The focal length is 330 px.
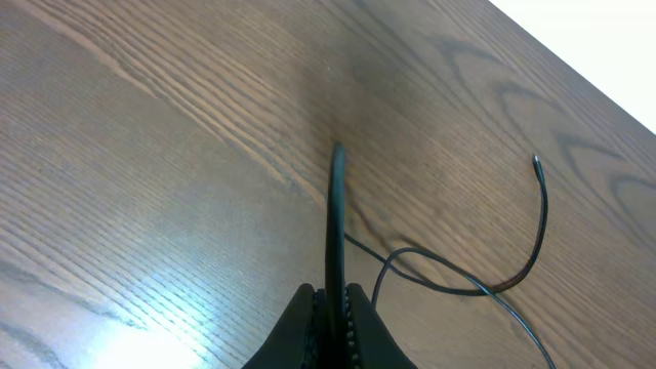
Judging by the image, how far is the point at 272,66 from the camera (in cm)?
35.7

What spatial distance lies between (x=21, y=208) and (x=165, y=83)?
16.8cm

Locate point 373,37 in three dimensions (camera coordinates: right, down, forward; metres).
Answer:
(0.050, -0.172, 0.388)

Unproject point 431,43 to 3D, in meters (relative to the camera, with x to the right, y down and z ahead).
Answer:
(0.123, -0.172, 0.404)

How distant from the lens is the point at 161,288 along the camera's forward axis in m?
0.308

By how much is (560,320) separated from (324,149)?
1.146 ft

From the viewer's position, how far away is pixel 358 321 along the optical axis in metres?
0.070

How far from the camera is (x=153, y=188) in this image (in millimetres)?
317

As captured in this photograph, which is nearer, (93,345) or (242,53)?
(93,345)

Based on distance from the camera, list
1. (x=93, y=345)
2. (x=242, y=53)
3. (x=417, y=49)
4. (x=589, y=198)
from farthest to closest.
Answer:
1. (x=589, y=198)
2. (x=417, y=49)
3. (x=242, y=53)
4. (x=93, y=345)

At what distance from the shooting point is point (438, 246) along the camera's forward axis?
0.373 m

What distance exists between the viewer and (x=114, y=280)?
0.985 ft

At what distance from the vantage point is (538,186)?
413 millimetres

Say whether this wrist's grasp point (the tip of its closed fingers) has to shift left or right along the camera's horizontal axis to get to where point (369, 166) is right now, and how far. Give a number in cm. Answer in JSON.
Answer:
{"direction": "right", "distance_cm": 4.4}

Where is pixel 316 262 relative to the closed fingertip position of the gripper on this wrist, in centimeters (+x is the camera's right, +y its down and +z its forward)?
(-1.4, 4.6, 24.6)

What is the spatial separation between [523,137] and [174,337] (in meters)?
0.450

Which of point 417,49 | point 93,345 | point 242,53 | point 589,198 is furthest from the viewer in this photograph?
point 589,198

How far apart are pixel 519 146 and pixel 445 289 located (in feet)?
0.664

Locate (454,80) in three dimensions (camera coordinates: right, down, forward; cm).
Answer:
(15.1, -12.7, 40.5)

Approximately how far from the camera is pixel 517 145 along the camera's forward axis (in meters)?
0.413

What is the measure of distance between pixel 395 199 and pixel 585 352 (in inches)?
11.95

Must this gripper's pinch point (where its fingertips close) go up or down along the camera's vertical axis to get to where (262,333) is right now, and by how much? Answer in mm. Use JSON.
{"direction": "down", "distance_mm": 111}

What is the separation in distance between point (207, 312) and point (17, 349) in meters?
0.152

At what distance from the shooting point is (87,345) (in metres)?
0.290

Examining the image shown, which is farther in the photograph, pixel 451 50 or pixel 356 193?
pixel 451 50

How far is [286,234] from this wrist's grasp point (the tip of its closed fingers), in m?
0.248

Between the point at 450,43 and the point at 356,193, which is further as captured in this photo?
the point at 450,43
